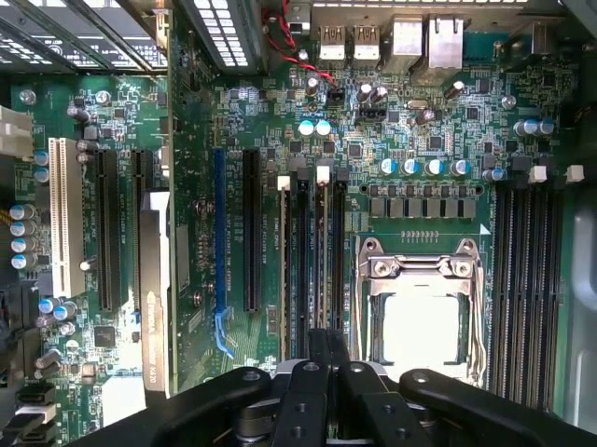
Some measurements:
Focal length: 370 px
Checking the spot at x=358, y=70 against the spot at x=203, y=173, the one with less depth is the spot at x=203, y=173.
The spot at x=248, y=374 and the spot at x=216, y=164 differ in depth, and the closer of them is the spot at x=248, y=374.
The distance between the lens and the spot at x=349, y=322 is 21 cm.
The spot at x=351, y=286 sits 21 cm from the camera.
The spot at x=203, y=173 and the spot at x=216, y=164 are 3 cm apart.
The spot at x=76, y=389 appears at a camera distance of 21 cm.
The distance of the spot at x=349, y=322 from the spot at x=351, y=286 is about 2 cm.
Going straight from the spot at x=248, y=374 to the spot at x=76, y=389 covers 17 cm.
